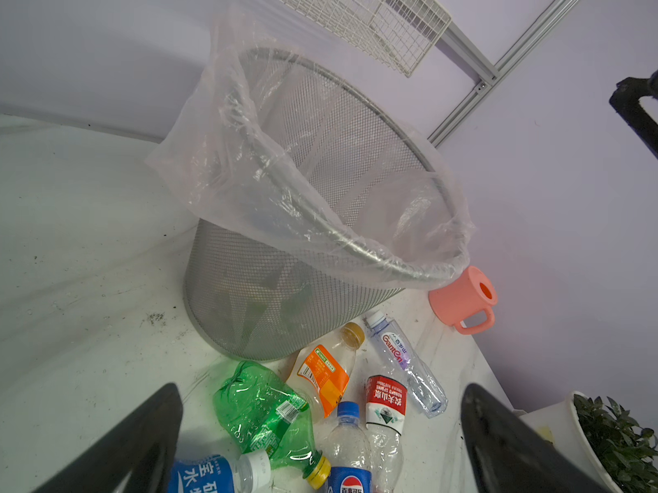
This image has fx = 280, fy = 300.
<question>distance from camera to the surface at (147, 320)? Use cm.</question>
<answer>33.9</answer>
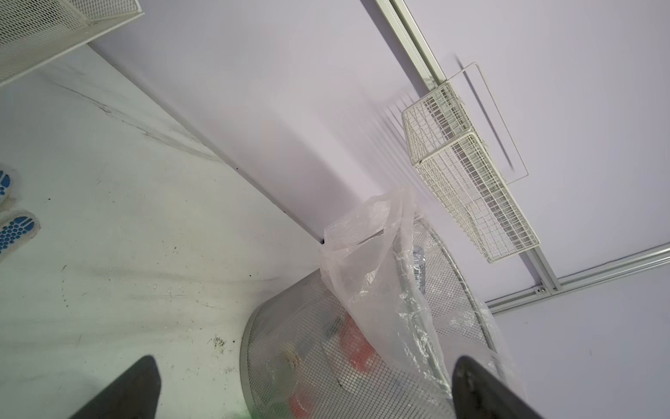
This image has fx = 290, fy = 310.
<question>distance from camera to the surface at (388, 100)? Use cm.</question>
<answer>53.2</answer>
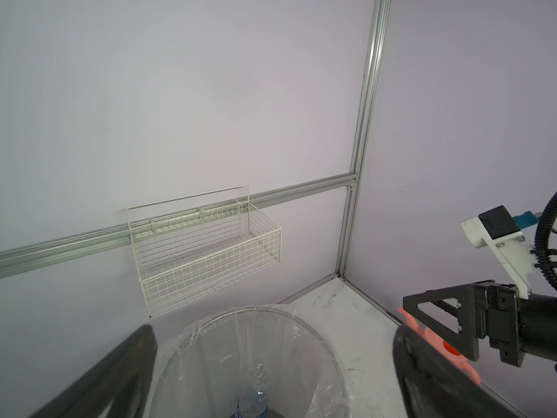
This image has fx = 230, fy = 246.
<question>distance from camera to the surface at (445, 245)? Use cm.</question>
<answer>66.4</answer>
